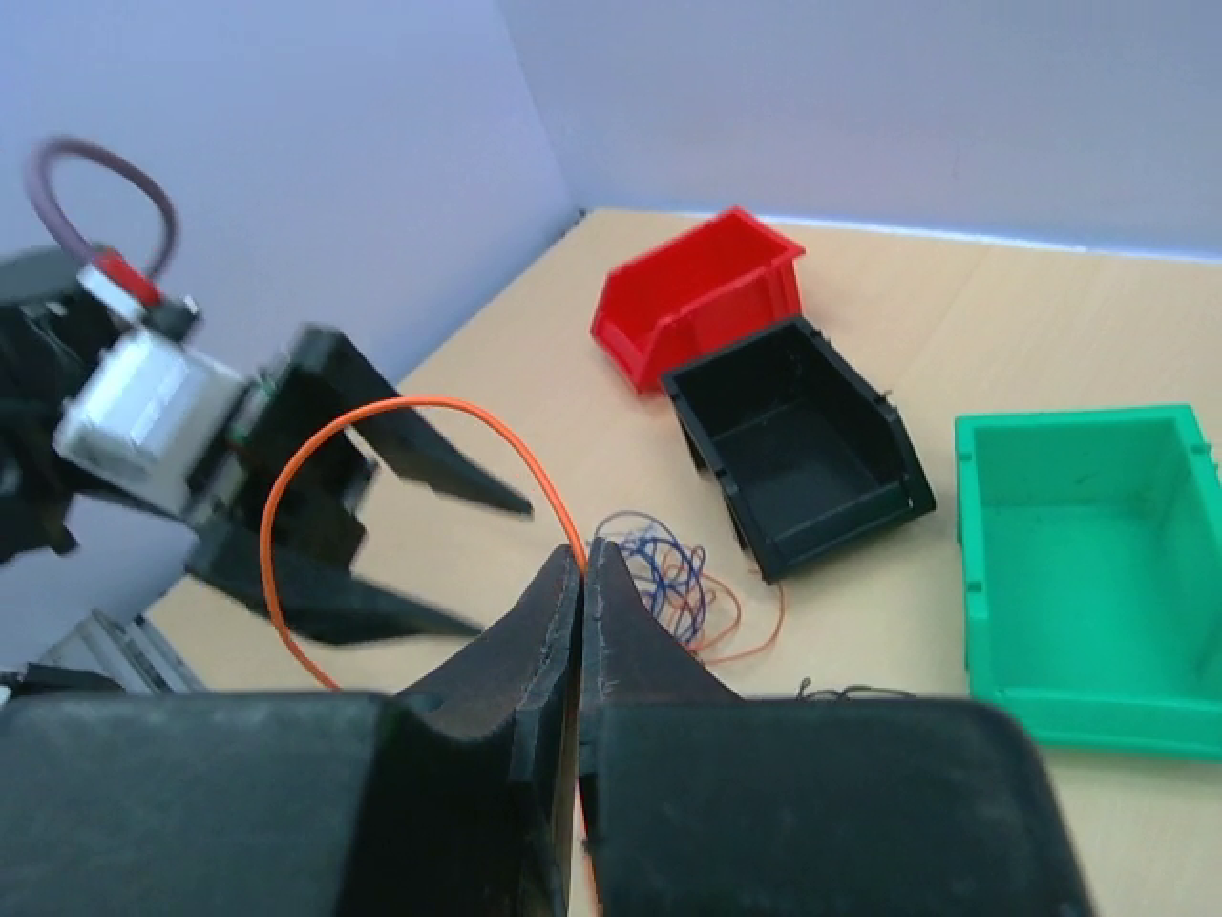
Is the 25 centimetres finger gap too small to fit the black bin at column 808, row 449? Reply YES or NO.
NO.
Would the black bin at column 808, row 449 need to be nudged right or left to be horizontally centred in the image?
left
Which way, up or down in the image, would the black bin at column 808, row 449 have to slide to end up at the red plastic bin at column 722, row 306?
up
